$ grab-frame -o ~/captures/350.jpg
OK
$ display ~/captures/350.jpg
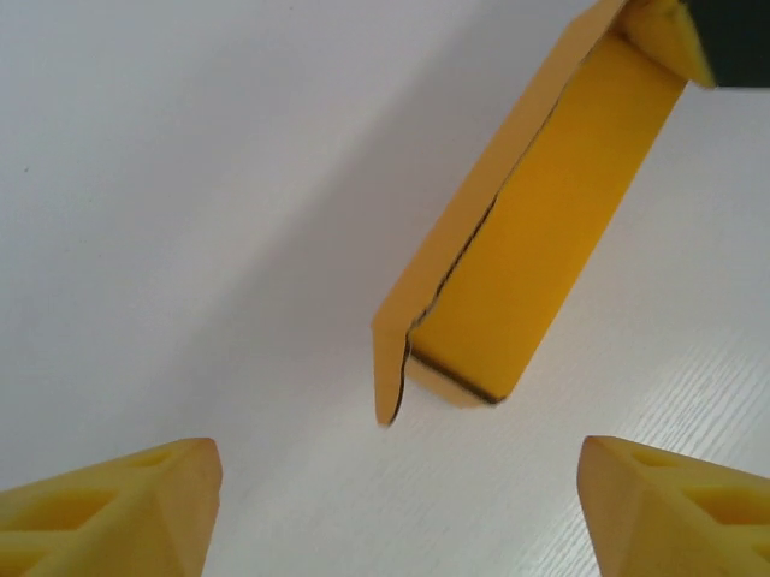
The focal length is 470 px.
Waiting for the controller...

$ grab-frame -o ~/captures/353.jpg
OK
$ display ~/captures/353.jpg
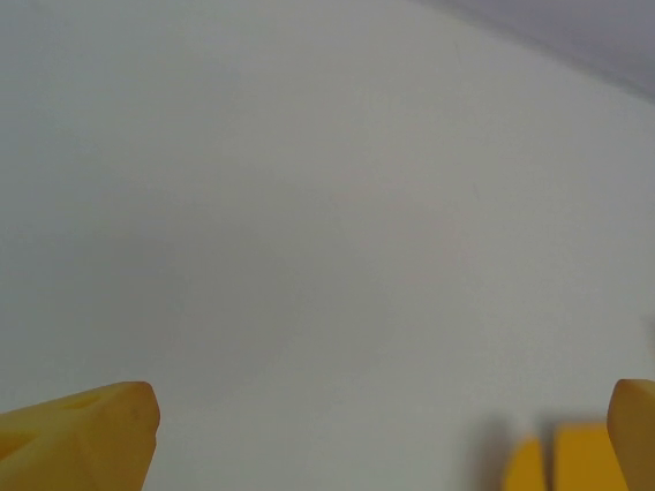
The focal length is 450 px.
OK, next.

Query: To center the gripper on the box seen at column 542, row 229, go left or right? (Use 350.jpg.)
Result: Right
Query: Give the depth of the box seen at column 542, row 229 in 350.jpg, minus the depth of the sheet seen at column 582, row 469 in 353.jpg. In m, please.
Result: -0.086 m
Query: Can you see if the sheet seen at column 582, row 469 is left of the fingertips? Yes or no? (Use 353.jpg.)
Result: No
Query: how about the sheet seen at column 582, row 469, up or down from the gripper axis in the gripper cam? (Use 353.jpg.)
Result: Down
